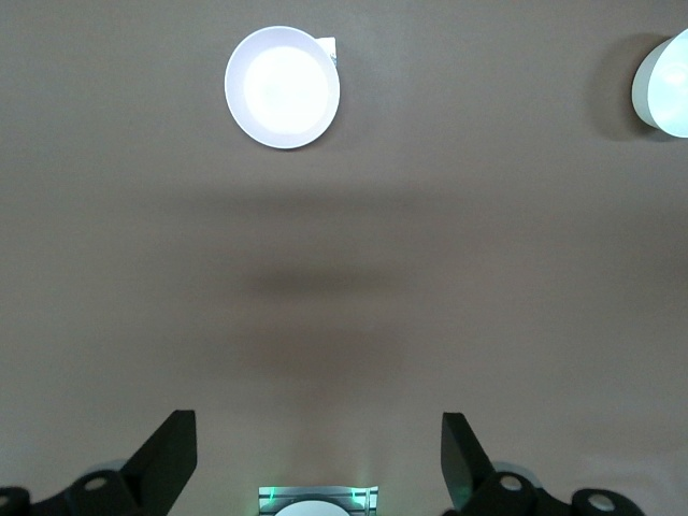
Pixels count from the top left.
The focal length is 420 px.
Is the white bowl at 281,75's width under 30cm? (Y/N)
Y
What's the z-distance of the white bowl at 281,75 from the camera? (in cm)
Somewhere near 46.4cm.
